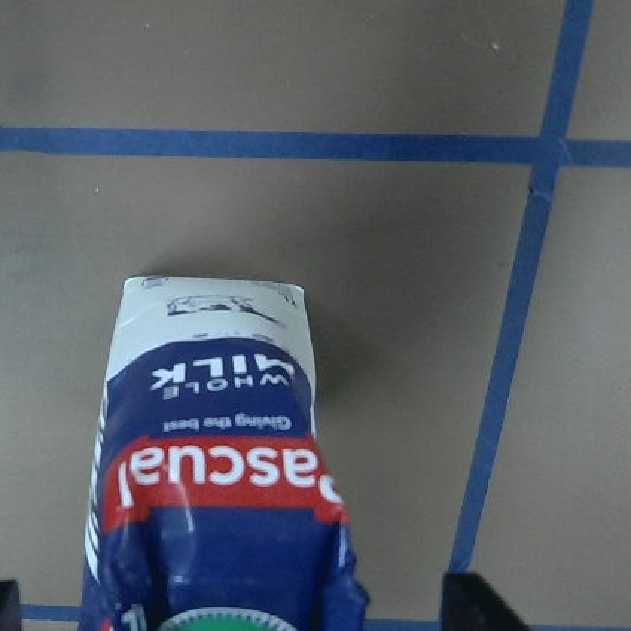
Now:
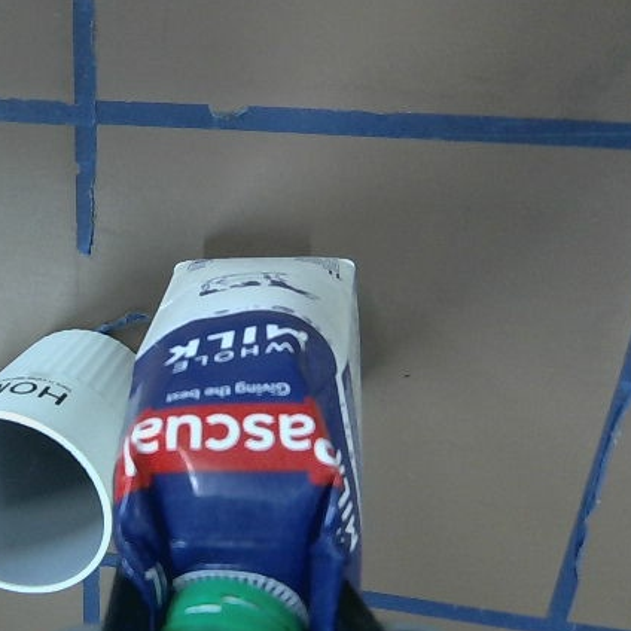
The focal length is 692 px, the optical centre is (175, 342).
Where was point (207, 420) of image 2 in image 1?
moved
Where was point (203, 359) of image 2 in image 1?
moved
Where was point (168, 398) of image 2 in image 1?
moved
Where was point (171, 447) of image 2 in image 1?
moved
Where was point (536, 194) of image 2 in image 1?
out of view
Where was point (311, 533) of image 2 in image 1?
moved
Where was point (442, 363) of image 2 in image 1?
out of view
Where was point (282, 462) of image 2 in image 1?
moved
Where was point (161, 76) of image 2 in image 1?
out of view
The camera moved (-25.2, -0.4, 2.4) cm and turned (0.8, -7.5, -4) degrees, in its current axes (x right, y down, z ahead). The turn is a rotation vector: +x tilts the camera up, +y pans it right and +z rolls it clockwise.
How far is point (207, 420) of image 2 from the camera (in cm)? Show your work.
Same point in image 1: it moved, so can't triangulate
Depth by eye ≈ 14.3 cm
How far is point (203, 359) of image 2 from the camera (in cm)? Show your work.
Same point in image 1: it moved, so can't triangulate
Depth by eye ≈ 16.2 cm
